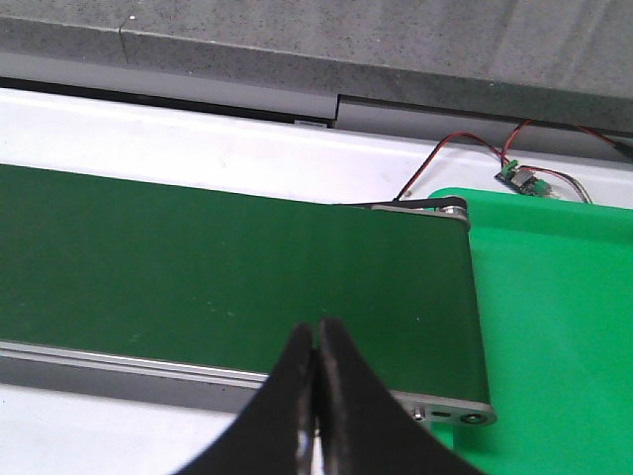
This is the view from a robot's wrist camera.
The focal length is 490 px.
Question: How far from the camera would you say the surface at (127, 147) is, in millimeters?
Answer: 516 mm from the camera.

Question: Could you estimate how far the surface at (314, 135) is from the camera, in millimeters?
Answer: The depth is 552 mm.

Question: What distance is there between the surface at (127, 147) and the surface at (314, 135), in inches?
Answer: That's roughly 7.9 in.

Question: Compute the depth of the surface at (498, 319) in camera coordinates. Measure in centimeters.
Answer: The camera is 40.8 cm from the surface at (498, 319).

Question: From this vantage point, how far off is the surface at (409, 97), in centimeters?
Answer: Maybe 50.6 cm.

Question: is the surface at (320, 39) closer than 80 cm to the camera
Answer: yes

